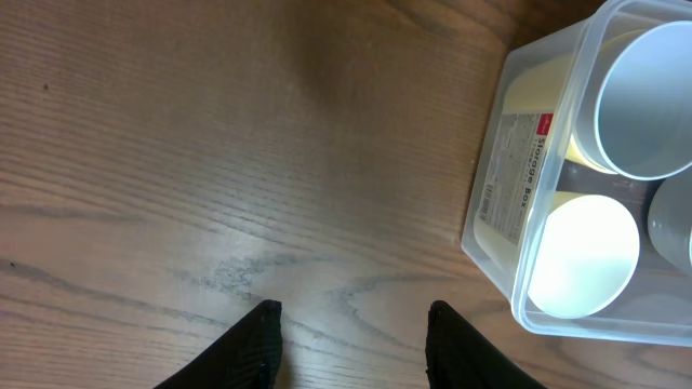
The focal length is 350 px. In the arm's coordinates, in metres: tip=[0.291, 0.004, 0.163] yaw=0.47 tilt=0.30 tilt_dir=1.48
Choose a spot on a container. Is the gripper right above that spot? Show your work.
Container: at (517, 203)
Where the gripper would land: (309, 195)
Offset right in the picture ≈ 0.117 m
Offset up in the picture ≈ 0.008 m, ignoring height (the point only appears below the landing spot because of the viewpoint)
Picture right, in the arm's axes = (cos(yaw), sin(yaw)) = (cos(0.47), sin(0.47)) = (0.892, 0.453)
Picture up, in the arm's axes = (-sin(yaw), cos(yaw)) = (-0.453, 0.892)
Move = offset right · picture right + offset up · picture up = 0.117 · (0.892, 0.453) + 0.008 · (-0.453, 0.892) = (0.101, 0.060) m
Goal = tip + move = (0.291, 0.004) + (0.101, 0.060) = (0.392, 0.064) m
Distance to move = √(0.101² + 0.060²) = 0.117 m
Lined up (within 0.02 m)? 0.117 ≥ 0.02, so no
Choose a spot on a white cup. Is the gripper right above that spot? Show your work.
White cup: at (587, 257)
Where the gripper would land: (309, 195)
Offset right in the picture ≈ 0.159 m
Offset up in the picture ≈ -0.023 m
Picture right, in the arm's axes = (cos(yaw), sin(yaw)) = (cos(0.47), sin(0.47)) = (0.892, 0.453)
Picture up, in the arm's axes = (-sin(yaw), cos(yaw)) = (-0.453, 0.892)
Move = offset right · picture right + offset up · picture up = 0.159 · (0.892, 0.453) + (-0.023) · (-0.453, 0.892) = (0.152, 0.052) m
Goal = tip + move = (0.291, 0.004) + (0.152, 0.052) = (0.443, 0.056) m
Distance to move = √(0.152² + 0.052²) = 0.161 m
Lined up (within 0.02 m)? 0.161 ≥ 0.02, so no
